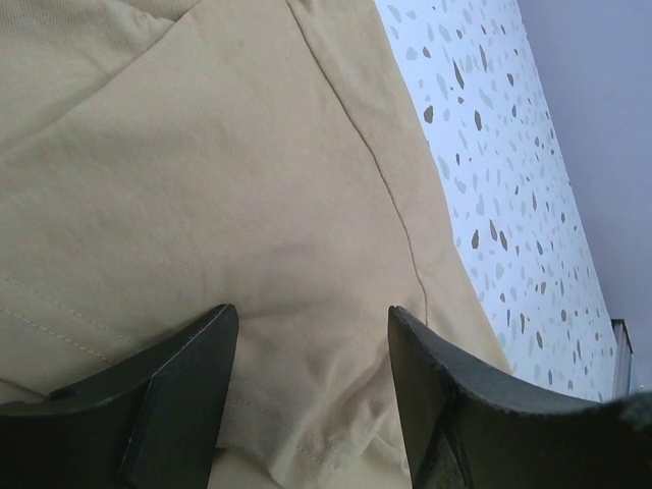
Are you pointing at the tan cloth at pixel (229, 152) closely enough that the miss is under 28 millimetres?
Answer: no
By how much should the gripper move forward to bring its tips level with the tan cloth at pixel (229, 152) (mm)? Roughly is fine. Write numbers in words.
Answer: fifty-three millimetres
